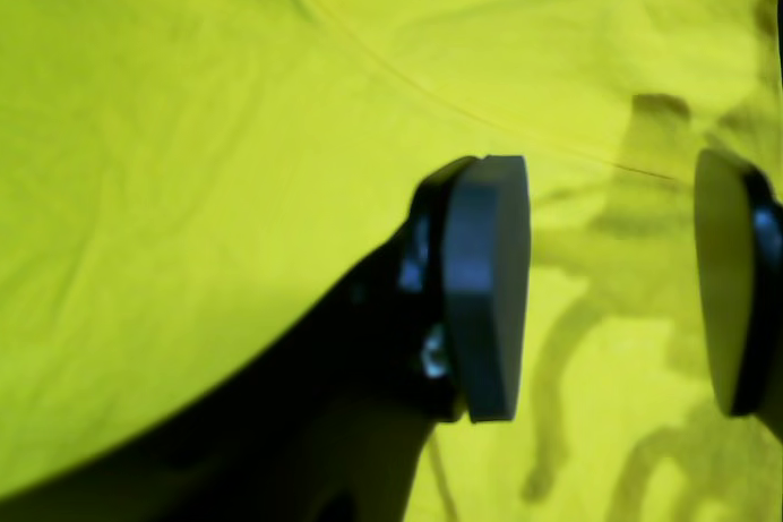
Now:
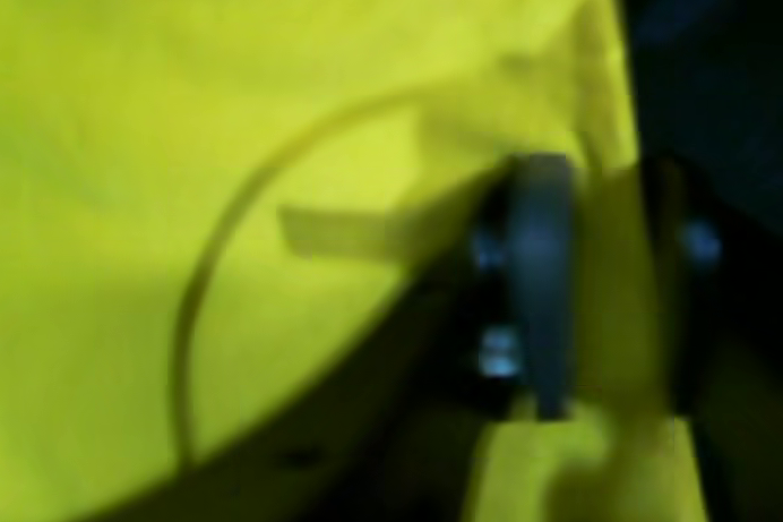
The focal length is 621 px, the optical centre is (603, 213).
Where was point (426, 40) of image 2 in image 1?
[641, 213]
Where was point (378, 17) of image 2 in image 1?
[621, 202]
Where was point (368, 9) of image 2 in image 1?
[616, 198]
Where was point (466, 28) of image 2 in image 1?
[660, 209]
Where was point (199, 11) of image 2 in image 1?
[540, 195]
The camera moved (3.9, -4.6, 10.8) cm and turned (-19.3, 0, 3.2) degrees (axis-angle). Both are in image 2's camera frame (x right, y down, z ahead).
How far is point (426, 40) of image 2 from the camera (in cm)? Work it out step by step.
Match in image 1: (641, 213)
Lens distortion: small
Corrected for the turn = (641, 213) rotated by (19.3, 0, -3.2) degrees = (637, -7)
Parallax in x = 637 − 426 = 211 px
Pixels from centre = 637 − 603 = 34 px
Depth = (focal length × move right − pixels from centre × move ahead) / parallax = (621 × 3.9 − 34 × 10.8) / 211 = (2421.9 − 367.2) / 211 = 2054.7 / 211 = 9.7 cm
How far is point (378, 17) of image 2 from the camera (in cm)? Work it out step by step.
Match in image 1: (621, 202)
Lens distortion: small
Corrected for the turn = (621, 202) rotated by (19.3, 0, -3.2) degrees = (615, -18)
Parallax in x = 615 − 378 = 237 px
Pixels from centre = 615 − 603 = 12 px
Depth = (focal length × move right − pixels from centre × move ahead) / parallax = (621 × 3.9 − 12 × 10.8) / 237 = (2421.9 − 129.6) / 237 = 2292.3 / 237 = 9.7 cm
